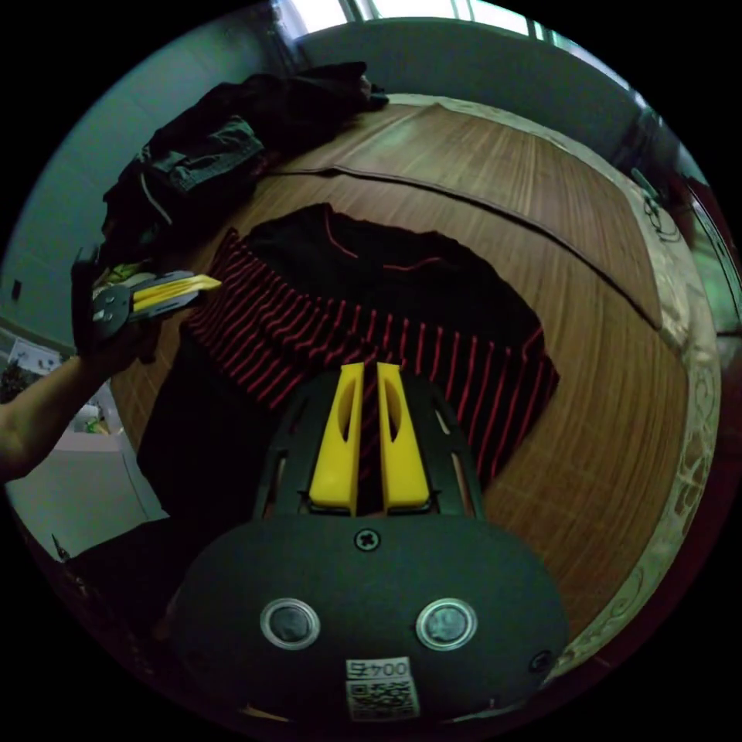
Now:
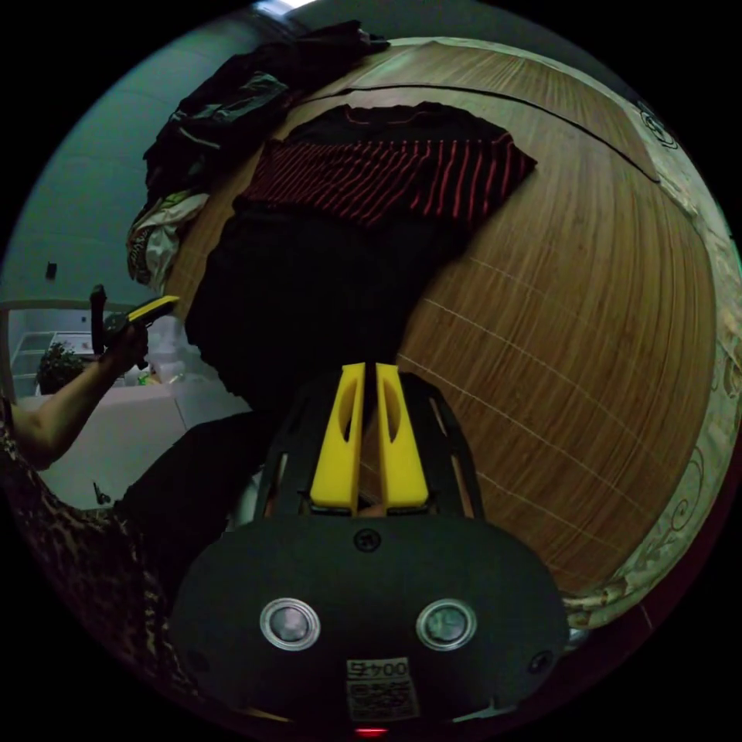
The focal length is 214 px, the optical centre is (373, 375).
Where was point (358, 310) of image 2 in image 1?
hidden
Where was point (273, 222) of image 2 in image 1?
[228, 400]
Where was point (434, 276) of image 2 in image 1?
hidden
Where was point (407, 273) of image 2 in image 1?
hidden
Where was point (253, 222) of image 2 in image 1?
[204, 382]
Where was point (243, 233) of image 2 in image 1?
[193, 390]
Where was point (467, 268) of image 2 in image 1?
hidden
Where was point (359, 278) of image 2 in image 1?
hidden
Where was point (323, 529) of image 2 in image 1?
on the gripper
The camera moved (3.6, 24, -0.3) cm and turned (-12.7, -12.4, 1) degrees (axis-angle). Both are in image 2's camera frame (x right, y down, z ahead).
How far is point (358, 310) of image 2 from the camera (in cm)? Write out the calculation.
Same point in image 1: hidden, so can't triangulate
Depth ≈ 23.9 cm
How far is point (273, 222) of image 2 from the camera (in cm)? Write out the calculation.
Same point in image 1: (228, 400)
Lens distortion: too large to triangulate
Depth ≈ 29.1 cm
